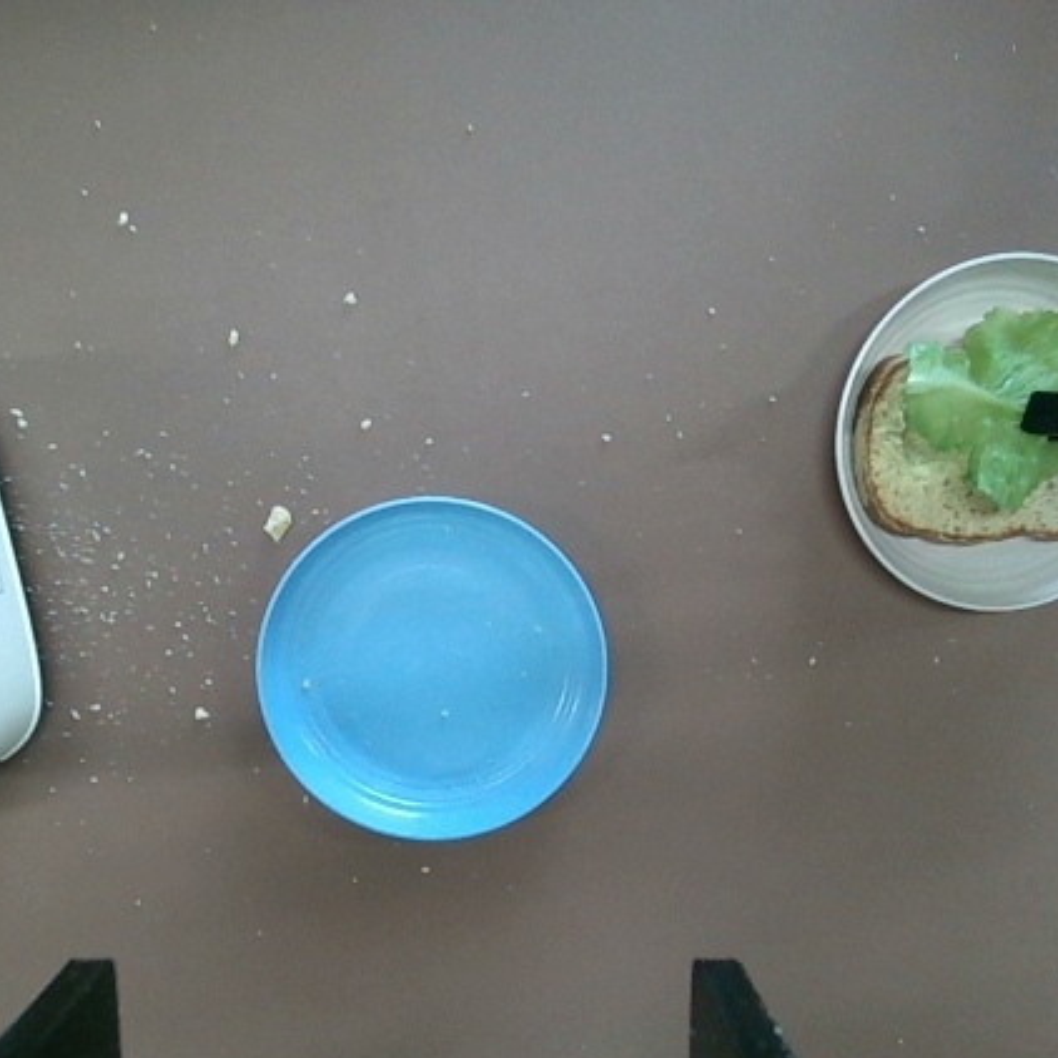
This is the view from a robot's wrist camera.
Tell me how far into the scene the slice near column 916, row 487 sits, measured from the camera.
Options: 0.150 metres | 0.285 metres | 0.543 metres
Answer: 0.543 metres
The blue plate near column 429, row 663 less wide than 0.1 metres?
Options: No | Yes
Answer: No
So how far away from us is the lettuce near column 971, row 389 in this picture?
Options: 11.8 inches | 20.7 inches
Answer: 20.7 inches
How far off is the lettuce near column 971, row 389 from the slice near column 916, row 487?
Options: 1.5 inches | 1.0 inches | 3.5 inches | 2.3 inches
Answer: 2.3 inches
